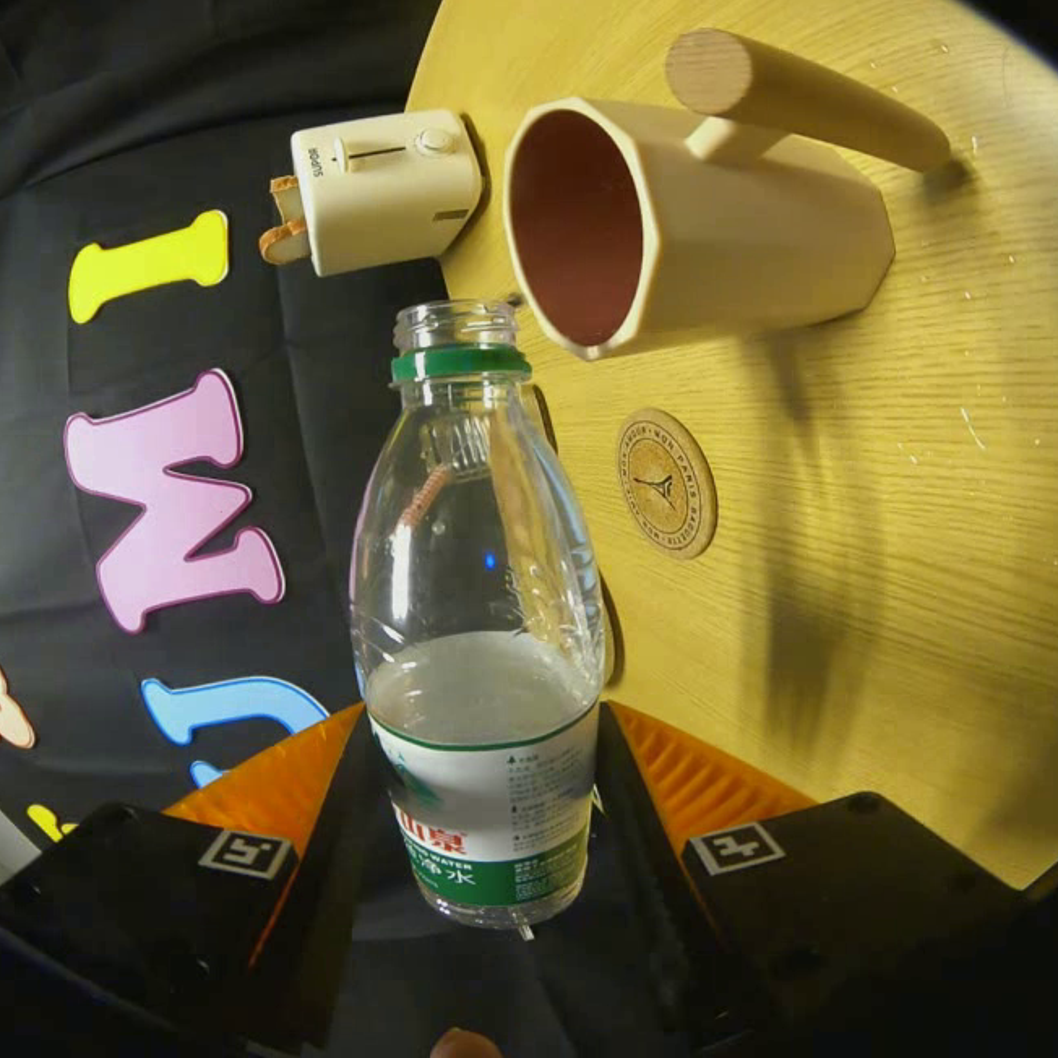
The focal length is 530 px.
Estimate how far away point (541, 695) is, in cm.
10.4
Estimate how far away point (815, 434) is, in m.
0.186
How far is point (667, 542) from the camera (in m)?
0.304
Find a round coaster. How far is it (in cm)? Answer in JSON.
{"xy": [666, 476], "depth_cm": 29.0}
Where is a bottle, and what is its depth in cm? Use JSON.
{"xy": [477, 601], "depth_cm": 10.3}
